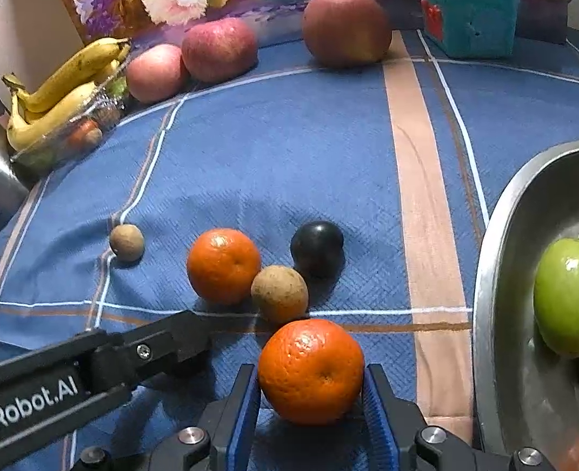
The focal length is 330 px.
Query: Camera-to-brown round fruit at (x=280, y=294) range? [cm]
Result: 14.1
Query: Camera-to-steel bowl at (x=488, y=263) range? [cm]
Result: 10.9
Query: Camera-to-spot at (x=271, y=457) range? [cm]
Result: 11.9
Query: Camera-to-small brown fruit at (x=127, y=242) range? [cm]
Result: 19.8
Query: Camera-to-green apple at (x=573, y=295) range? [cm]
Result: 9.0
